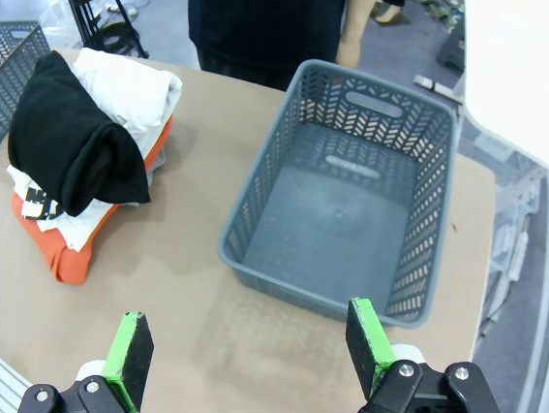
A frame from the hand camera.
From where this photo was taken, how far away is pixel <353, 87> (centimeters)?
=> about 46.5 centimeters
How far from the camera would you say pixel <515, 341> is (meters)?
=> about 1.229 meters
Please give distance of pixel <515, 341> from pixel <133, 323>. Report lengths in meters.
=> about 1.675 meters
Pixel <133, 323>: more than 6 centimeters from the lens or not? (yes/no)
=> yes
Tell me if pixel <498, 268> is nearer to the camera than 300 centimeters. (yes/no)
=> yes
